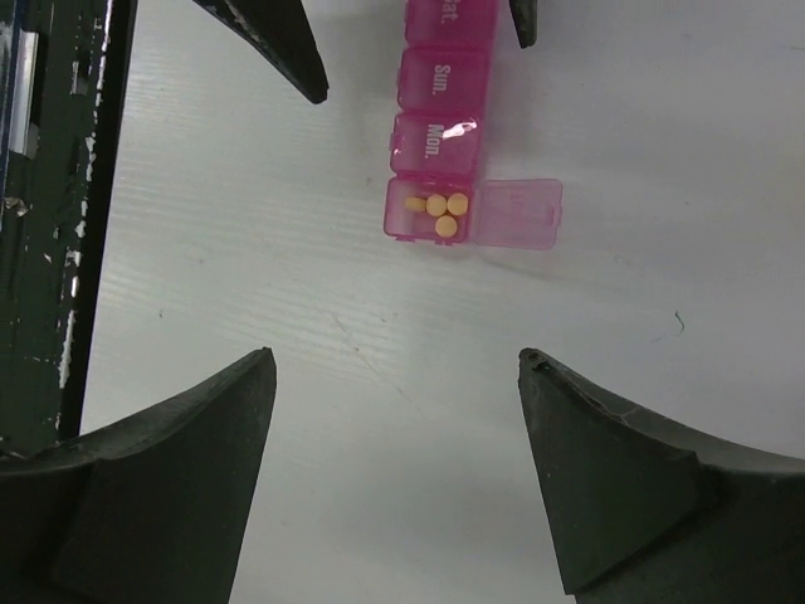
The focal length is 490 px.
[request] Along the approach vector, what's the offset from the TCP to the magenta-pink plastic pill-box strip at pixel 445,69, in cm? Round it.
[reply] Something like 13 cm.
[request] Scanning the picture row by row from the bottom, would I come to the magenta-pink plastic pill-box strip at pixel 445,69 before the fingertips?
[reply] No.
